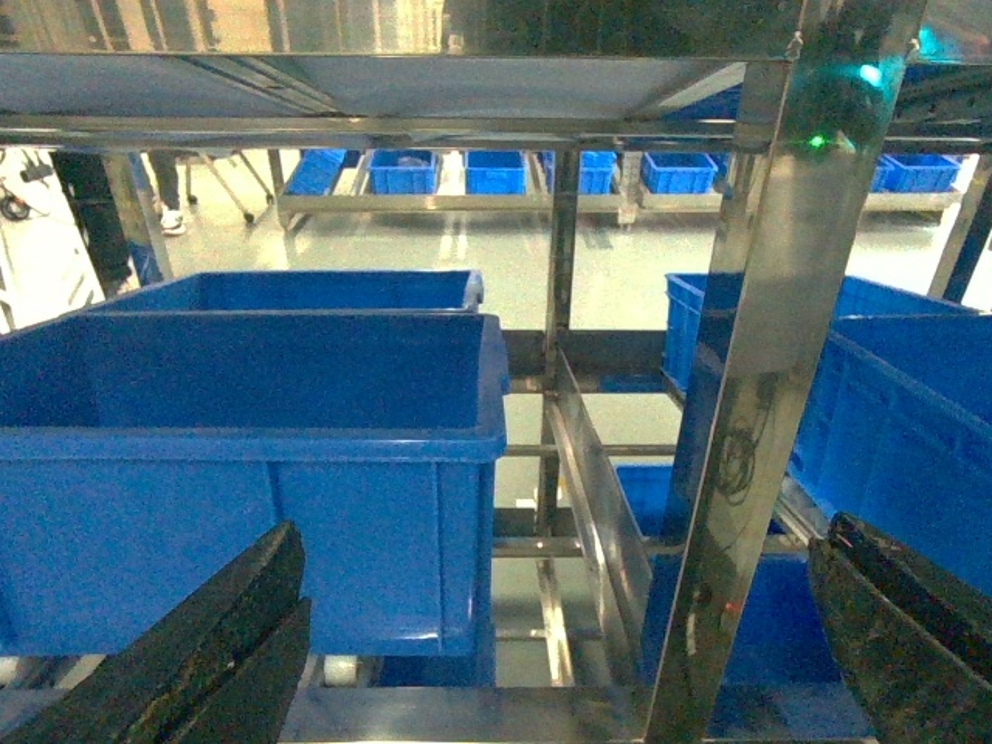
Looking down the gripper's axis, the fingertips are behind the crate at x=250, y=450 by 21.2cm.
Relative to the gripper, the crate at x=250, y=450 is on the left.
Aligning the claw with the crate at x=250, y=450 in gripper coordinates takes 15.5cm to the left and 14.0cm down.
